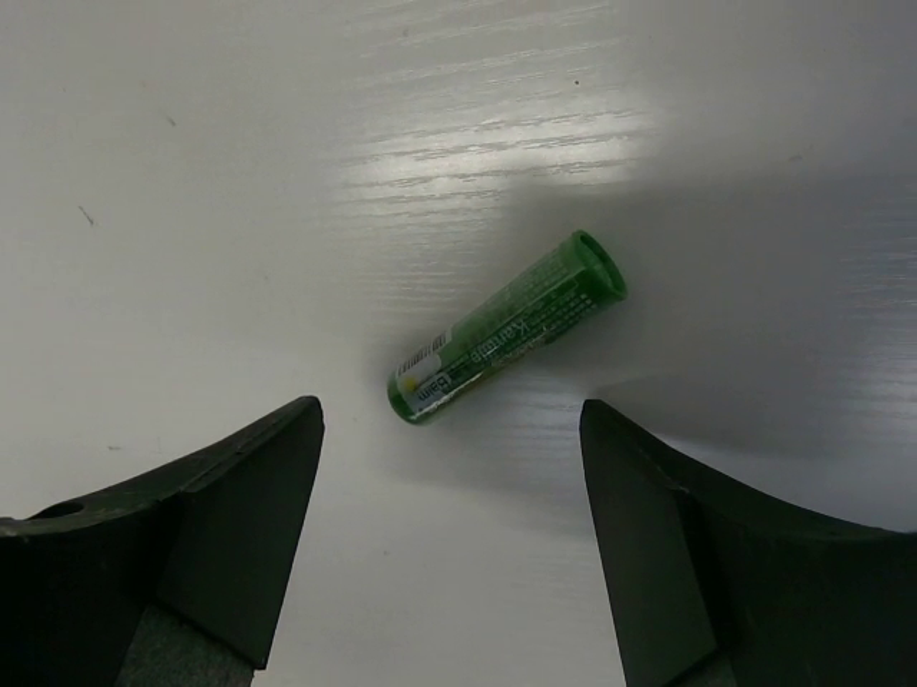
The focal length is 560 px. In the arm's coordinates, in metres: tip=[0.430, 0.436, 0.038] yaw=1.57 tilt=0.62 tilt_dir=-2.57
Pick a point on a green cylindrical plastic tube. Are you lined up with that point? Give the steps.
Green cylindrical plastic tube: pixel (509, 325)
Going straight down, the gripper lands at: (449, 411)
Gap right in the image ≈ 0.017 m
Gap up in the image ≈ 0.027 m
Image right, in the arm's axes = (cos(yaw), sin(yaw)) = (cos(1.57), sin(1.57)) = (0.001, 1.000)
Image up, in the arm's axes = (-sin(yaw), cos(yaw)) = (-1.000, 0.001)
Move = gap right * image right + gap up * image up = 0.017 * (0.001, 1.000) + 0.027 * (-1.000, 0.001) = (-0.027, 0.017) m
New position = tip + move = (0.430, 0.436) + (-0.027, 0.017) = (0.403, 0.453) m
Distance to move = sqrt((-0.027)^2 + 0.017^2) = 0.032 m
Lined up (within 0.02 m)? 0.032 >= 0.02, so no
